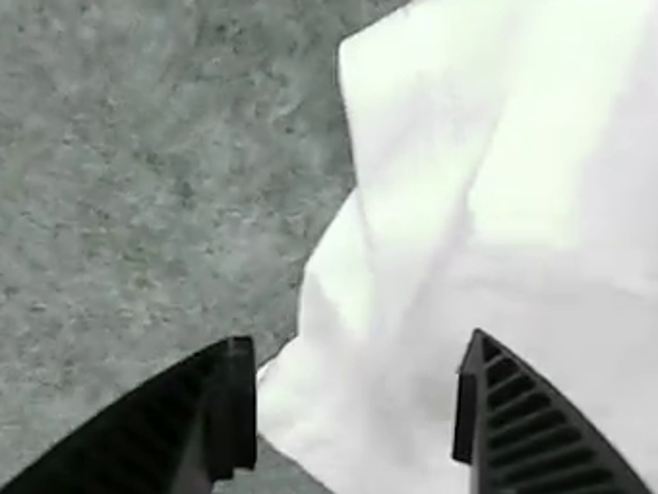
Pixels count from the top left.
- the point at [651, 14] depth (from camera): 5.1 inches
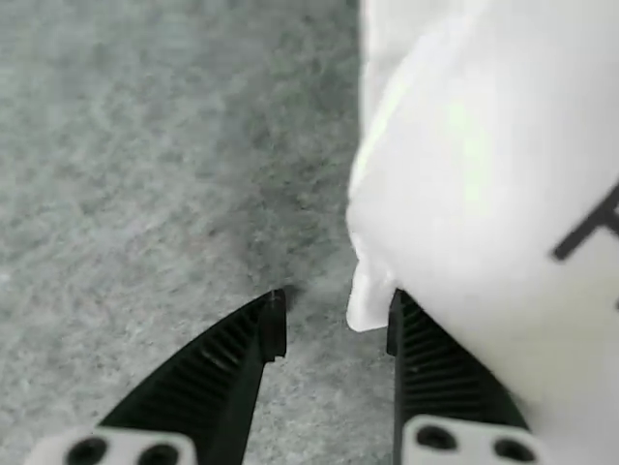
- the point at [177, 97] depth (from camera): 4.3 inches
